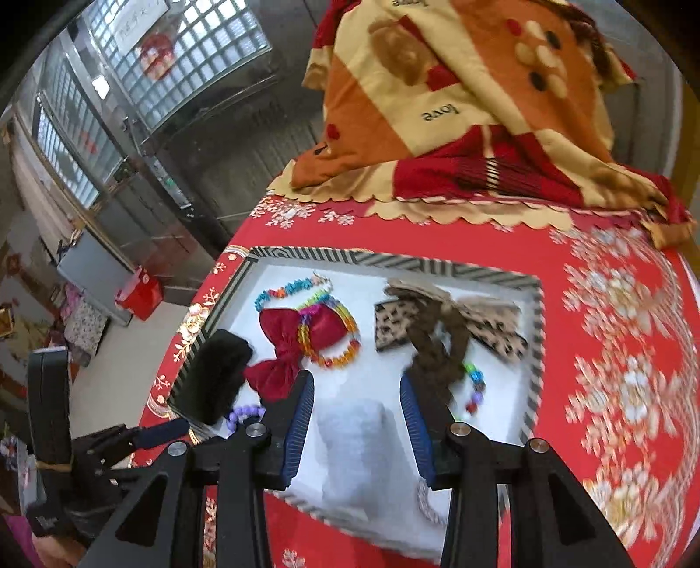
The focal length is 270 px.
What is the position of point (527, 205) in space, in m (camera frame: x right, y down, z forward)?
(0.224, -0.135, 0.275)

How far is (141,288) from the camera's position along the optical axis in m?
1.774

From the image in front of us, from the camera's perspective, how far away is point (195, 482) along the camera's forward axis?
0.059m

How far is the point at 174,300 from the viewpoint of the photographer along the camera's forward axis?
183.9 centimetres

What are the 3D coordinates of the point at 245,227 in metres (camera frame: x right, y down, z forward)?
(-0.183, -0.140, 0.419)

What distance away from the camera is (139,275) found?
177.4 cm

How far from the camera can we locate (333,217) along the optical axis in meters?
0.374

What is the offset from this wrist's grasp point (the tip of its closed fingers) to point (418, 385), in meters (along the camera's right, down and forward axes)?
(0.026, -0.006, -0.023)

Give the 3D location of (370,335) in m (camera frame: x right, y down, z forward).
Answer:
(0.016, 0.024, 0.249)

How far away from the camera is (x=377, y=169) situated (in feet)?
1.153

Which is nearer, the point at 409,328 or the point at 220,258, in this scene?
the point at 409,328

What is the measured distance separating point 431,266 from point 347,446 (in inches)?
6.59

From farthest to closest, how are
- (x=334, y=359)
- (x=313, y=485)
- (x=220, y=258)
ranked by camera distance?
(x=220, y=258), (x=334, y=359), (x=313, y=485)

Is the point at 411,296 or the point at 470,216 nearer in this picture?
the point at 411,296

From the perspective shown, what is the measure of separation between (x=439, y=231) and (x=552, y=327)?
169 millimetres

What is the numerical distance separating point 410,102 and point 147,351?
2268mm

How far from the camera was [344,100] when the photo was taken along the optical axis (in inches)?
13.47

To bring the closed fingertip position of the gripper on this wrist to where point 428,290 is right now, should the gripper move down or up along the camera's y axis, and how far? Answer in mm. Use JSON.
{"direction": "up", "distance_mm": 53}

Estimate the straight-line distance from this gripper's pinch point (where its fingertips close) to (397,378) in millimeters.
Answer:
100

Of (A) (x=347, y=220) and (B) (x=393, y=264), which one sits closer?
(B) (x=393, y=264)

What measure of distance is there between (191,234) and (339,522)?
1.230m

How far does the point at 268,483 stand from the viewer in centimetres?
6.4

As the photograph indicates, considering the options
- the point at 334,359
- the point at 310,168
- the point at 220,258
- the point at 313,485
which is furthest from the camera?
the point at 310,168

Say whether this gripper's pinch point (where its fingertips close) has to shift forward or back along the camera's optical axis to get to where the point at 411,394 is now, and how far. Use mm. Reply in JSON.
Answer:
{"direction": "back", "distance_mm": 26}

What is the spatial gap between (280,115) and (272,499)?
30.58 inches

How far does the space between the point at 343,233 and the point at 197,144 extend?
76.9 cm

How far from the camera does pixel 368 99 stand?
0.331 m
